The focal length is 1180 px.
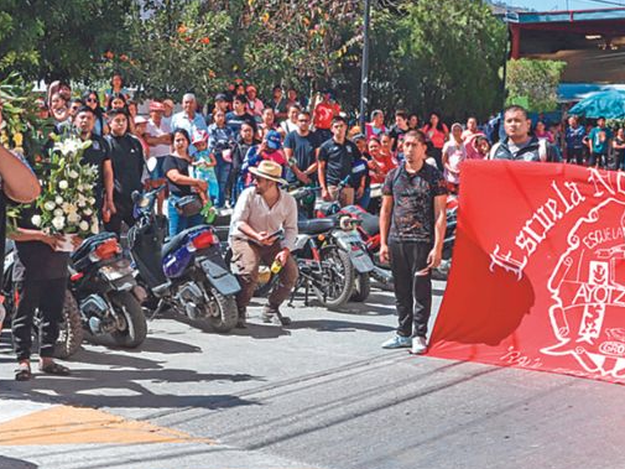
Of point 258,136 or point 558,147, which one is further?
point 558,147

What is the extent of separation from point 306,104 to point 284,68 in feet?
3.40

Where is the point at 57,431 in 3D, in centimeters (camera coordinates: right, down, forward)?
(-154, 119, 702)

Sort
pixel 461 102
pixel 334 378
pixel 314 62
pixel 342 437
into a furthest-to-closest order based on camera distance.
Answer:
1. pixel 461 102
2. pixel 314 62
3. pixel 334 378
4. pixel 342 437

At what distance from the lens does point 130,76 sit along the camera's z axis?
23.2m

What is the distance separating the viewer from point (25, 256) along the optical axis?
8.41 meters

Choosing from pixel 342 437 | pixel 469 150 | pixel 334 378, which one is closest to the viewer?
pixel 342 437

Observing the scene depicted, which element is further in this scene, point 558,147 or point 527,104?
point 527,104

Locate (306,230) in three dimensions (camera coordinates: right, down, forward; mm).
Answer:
(-71, -39, 12388)

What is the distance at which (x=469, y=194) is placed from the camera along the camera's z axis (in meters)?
10.2

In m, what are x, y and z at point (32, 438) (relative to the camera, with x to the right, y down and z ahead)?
(-1.64, 1.20, 6.81)

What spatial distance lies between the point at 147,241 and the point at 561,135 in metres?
22.0

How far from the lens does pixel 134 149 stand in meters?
11.8

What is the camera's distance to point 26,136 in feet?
27.3

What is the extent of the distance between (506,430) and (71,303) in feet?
11.8

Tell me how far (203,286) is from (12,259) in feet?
8.04

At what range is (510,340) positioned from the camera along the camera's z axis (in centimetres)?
983

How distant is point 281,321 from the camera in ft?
37.9

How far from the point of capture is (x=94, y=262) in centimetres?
970

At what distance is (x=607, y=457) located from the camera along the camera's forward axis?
7349mm

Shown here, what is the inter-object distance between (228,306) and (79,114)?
2246 millimetres

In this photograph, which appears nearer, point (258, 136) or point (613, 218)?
point (613, 218)

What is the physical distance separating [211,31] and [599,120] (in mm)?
14668
